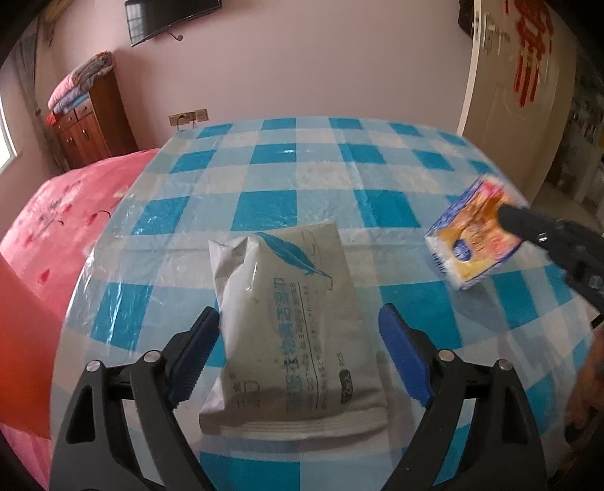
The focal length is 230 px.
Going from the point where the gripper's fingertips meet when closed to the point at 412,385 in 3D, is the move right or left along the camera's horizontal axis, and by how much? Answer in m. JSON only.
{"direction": "right", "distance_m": 0.041}

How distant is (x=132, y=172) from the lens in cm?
51.5

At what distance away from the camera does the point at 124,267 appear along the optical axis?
0.545 ft

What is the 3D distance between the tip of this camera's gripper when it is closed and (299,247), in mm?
34

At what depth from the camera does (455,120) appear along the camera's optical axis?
1.064m

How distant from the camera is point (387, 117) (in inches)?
46.57

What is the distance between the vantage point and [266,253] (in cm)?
11.9

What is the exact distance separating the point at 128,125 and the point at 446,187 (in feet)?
7.170

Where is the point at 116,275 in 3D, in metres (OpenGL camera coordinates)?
(-0.165, -0.026, -0.160)

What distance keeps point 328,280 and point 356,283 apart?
0.041 meters

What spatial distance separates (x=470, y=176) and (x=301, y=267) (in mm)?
313

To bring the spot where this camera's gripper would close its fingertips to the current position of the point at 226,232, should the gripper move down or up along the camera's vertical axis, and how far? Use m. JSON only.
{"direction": "up", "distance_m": 0.047}

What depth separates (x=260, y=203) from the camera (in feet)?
0.707

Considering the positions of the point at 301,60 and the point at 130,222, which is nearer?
the point at 130,222

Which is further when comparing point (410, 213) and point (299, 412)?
point (410, 213)

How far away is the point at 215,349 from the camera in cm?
12.8

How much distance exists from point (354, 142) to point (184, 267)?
0.898ft

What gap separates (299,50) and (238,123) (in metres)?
1.044

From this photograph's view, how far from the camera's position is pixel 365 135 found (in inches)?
12.80

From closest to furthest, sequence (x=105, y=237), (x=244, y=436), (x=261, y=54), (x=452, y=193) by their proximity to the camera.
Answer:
(x=244, y=436) → (x=105, y=237) → (x=452, y=193) → (x=261, y=54)

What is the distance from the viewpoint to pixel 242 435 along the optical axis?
0.268 ft

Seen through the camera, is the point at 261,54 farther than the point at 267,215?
Yes

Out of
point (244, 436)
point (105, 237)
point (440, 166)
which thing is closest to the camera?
point (244, 436)

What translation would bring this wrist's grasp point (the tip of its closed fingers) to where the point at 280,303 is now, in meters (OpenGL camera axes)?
(-0.008, 0.008, 0.023)

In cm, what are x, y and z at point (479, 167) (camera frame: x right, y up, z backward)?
(30.5, 13.3, -28.6)

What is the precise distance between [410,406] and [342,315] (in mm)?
74

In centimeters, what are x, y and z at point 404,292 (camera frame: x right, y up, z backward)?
(7.5, -3.3, -15.2)
